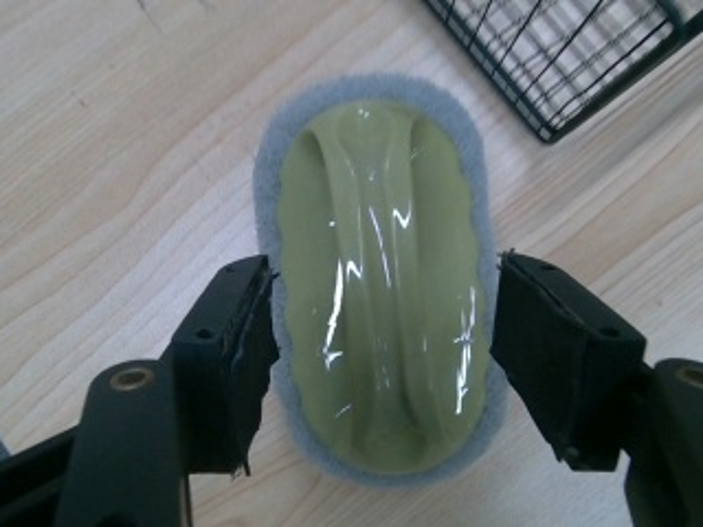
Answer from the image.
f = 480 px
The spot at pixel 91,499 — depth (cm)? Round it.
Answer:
About 5 cm
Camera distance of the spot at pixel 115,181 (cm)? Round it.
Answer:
About 18 cm
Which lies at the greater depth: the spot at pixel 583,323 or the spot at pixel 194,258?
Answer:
The spot at pixel 194,258
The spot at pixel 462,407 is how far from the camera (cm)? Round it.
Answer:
About 14 cm
